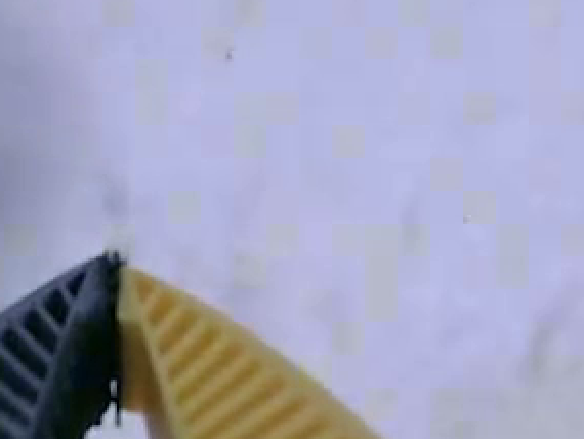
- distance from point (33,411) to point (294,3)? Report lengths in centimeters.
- 7.4cm
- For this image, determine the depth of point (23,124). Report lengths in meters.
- 0.135m
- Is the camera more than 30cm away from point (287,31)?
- No
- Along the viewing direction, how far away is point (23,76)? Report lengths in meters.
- 0.133m
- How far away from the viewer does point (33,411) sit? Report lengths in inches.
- 3.8in
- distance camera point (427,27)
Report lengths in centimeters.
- 14.5cm
